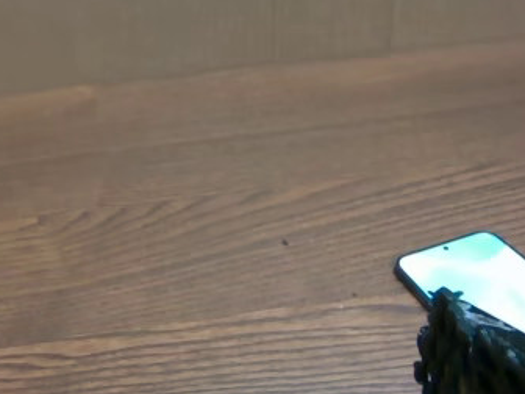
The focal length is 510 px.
Question: how far ahead of the gripper tips is the phone @ (x=474, y=265) along its axis
[millimetres]
Answer: 173

Question: What direction, left or right, puts the gripper in line with the phone @ (x=474, y=265)?
Answer: right

